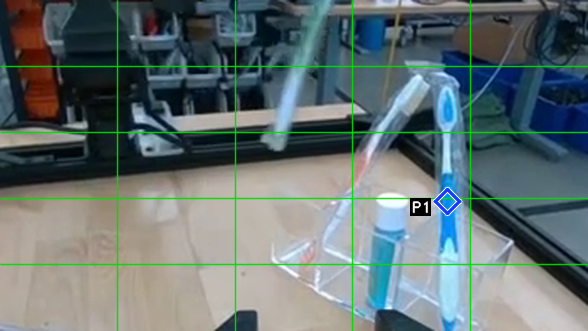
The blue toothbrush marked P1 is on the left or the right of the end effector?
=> right
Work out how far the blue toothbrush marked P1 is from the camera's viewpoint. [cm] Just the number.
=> 40.3
